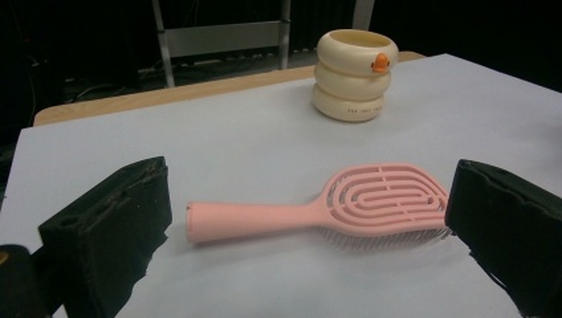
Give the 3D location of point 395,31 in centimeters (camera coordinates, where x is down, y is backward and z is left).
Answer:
(-57.6, -128.6, -52.2)

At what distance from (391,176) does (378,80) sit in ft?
0.509

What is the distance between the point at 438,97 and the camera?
0.470 meters

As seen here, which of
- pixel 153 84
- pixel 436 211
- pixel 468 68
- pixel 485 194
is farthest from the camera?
pixel 153 84

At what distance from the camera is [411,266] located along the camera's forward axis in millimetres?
219

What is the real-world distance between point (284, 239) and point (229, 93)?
275mm

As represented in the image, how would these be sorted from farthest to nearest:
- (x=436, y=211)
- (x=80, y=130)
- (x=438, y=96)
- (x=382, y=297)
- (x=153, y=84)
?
(x=153, y=84) → (x=438, y=96) → (x=80, y=130) → (x=436, y=211) → (x=382, y=297)

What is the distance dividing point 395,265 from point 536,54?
36.08 inches

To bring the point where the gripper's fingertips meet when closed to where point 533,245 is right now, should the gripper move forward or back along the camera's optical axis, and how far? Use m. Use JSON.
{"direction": "back", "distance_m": 0.048}

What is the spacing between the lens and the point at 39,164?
0.286 m

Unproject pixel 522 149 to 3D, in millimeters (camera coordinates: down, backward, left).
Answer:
(-12, -360, -307)

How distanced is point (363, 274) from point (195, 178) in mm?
175

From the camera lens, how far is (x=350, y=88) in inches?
13.88

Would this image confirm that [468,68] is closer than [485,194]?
No

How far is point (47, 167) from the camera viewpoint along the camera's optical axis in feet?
0.931

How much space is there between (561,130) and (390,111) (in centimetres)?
24.0

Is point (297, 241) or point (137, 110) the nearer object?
point (297, 241)

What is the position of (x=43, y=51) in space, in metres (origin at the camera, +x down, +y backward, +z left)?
(-0.569, -1.500, 1.247)

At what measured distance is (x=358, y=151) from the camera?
0.335m

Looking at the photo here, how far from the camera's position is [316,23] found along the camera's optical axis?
7.783ft

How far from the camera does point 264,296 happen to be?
19.4 cm

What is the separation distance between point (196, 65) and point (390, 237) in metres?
2.078

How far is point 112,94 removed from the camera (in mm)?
1693

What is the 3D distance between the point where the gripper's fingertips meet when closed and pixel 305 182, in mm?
177

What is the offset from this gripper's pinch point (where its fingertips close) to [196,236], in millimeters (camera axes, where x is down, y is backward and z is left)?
(48, -88, 69)

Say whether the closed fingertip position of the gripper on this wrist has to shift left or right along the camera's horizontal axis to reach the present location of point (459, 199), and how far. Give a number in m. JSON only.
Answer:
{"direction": "right", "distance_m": 0.042}

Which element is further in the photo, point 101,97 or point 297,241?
point 101,97
